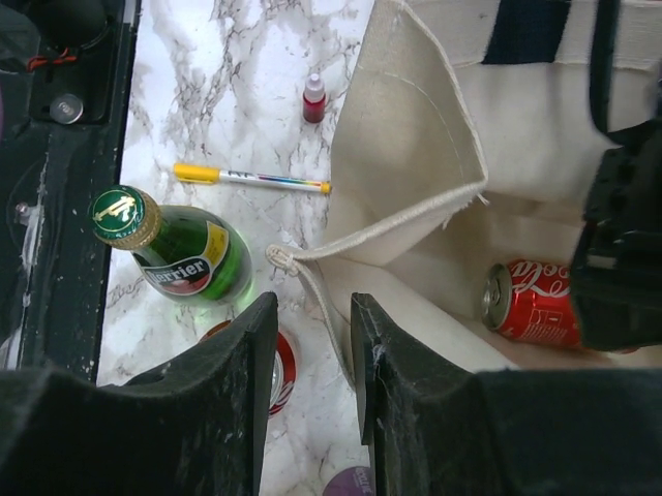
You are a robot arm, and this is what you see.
So which is further, the point at x=327, y=398 or the point at x=300, y=58? Reply in plain English. -> For the point at x=327, y=398 versus the point at x=300, y=58, the deeper object is the point at x=300, y=58.
How far into the scene is the point at x=259, y=156, counting from the camera? Round it. Reply in plain English. -> The photo places the point at x=259, y=156 at a depth of 15 in.
How much distance separates the camera from the point at x=431, y=255? Round it. Reply in plain English. -> In this image, the depth of the point at x=431, y=255 is roughly 14 in.
How far back from the lens is the point at x=383, y=394? Round it. Reply in plain English. -> Measured from the camera, the point at x=383, y=394 is 3 in away.
